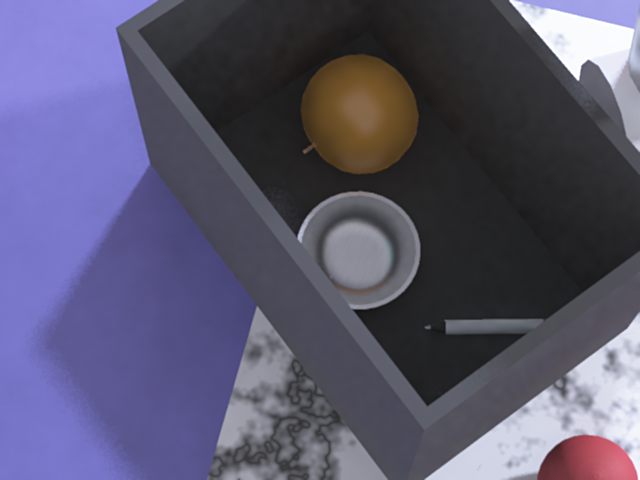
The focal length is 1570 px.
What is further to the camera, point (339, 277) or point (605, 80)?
point (339, 277)

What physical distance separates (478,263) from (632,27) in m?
0.22

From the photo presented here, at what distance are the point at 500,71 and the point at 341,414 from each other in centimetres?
25.8

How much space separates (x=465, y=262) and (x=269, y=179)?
15.3 centimetres

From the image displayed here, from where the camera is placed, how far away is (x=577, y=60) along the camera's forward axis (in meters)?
1.17

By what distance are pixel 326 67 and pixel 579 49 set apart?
20.8 centimetres

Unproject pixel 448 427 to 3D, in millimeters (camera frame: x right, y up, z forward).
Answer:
(75, -109, 915)

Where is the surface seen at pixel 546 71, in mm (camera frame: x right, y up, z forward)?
(134, 100, 931)

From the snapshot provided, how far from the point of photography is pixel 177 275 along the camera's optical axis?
1113mm

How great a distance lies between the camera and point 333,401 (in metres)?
1.07

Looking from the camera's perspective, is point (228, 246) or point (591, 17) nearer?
point (228, 246)

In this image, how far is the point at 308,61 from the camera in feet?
3.76

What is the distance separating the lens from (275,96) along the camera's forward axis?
1.16 metres

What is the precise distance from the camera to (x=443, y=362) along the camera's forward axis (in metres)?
1.09

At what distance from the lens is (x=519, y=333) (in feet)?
3.59

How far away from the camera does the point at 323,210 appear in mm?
1106

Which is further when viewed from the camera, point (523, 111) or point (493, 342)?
point (493, 342)
